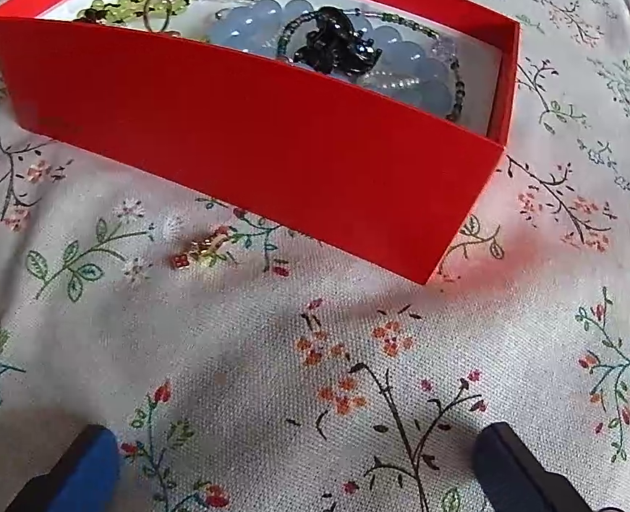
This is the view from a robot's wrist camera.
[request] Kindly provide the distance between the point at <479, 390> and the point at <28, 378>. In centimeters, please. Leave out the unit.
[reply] 13
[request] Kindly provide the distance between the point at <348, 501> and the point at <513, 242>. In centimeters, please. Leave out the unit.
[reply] 10
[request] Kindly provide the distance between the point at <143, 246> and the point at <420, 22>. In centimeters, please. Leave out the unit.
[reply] 13
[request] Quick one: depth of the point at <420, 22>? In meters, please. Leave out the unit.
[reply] 0.15
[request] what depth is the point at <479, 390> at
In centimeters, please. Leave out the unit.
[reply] 11
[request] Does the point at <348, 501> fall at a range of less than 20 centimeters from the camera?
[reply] Yes
